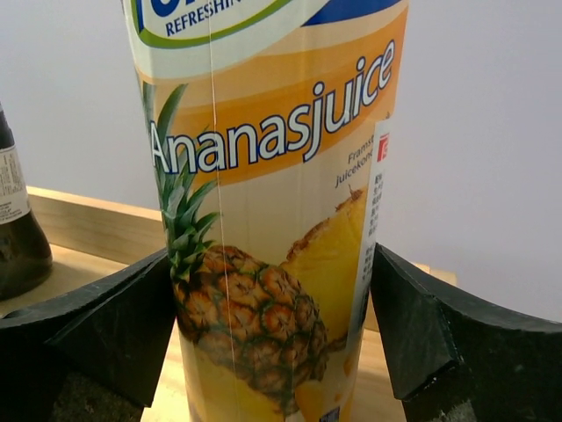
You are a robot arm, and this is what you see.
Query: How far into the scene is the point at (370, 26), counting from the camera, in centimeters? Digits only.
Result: 7.5
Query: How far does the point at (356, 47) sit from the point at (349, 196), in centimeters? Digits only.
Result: 3.6
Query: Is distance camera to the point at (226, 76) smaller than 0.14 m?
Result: Yes.
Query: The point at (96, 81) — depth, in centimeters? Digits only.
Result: 38.2
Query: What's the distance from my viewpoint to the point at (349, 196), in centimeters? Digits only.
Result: 9.2
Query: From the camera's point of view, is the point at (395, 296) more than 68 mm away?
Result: Yes.
